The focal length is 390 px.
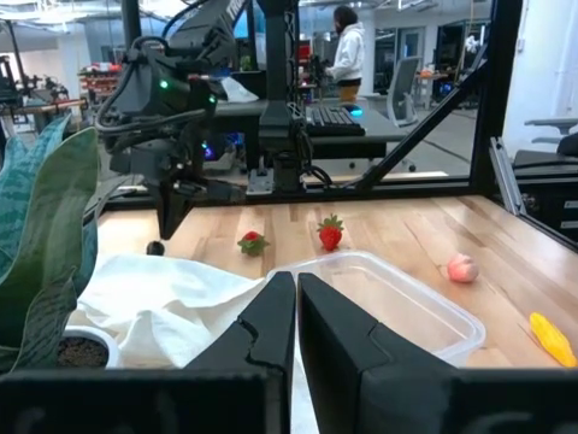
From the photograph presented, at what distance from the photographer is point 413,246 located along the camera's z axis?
0.56 m

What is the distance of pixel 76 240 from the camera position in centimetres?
19.8

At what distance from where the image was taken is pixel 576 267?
0.51 m

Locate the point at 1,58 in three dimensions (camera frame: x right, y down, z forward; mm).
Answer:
(-2659, -1468, 3396)

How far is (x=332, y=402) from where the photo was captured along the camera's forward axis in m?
0.07

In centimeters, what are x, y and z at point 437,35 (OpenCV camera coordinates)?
(151.0, -185.2, 409.8)

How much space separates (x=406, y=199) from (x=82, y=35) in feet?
14.72

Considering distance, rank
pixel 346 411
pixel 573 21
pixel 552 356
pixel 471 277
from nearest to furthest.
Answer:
pixel 346 411, pixel 552 356, pixel 471 277, pixel 573 21

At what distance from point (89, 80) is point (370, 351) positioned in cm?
486.1

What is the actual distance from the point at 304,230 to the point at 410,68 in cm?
302.5

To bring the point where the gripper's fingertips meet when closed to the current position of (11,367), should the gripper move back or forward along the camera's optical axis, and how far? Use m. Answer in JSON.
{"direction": "forward", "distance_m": 0.096}

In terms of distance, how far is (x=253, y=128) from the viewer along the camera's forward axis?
1025 mm

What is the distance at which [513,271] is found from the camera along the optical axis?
1.636ft

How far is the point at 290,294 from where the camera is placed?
0.09 meters

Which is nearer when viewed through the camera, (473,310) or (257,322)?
(257,322)

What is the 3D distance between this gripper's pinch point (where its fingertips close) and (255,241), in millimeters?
457

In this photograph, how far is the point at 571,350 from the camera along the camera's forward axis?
14.33 inches

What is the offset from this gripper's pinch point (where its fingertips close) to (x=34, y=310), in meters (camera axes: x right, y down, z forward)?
(-0.136, 0.029, 0.084)

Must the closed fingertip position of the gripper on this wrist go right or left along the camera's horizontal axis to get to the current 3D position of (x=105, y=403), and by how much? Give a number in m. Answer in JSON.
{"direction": "left", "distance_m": 0.018}

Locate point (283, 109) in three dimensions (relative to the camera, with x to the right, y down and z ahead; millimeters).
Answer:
(-11, -186, 675)

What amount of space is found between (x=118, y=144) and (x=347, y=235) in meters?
0.35

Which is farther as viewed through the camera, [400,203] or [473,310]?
[400,203]

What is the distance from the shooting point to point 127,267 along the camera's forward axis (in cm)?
42.0

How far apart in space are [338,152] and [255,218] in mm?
425

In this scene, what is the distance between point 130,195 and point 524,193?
2.488 feet

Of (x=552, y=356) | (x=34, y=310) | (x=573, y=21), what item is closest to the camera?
(x=34, y=310)

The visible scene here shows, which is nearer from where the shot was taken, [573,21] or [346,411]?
[346,411]
